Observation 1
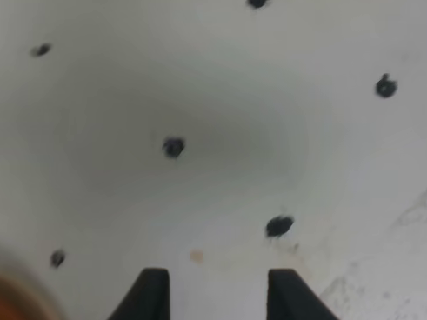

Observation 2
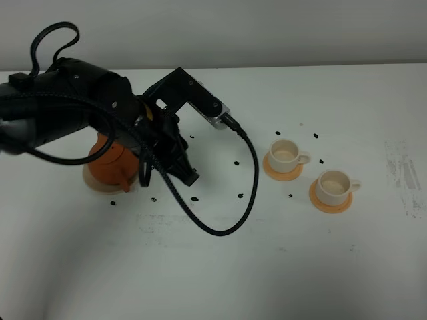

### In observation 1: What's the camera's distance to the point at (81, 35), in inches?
About 10.7 in.

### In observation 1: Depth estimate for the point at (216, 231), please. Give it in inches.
Close to 9.7 in.

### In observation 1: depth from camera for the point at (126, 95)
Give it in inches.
That's 10.5 in.

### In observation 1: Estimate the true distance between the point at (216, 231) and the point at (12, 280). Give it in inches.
It comes to 4.0 in.

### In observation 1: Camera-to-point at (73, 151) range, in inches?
Depth: 10.4 in.

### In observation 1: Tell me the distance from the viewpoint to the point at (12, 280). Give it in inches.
About 10.1 in from the camera.

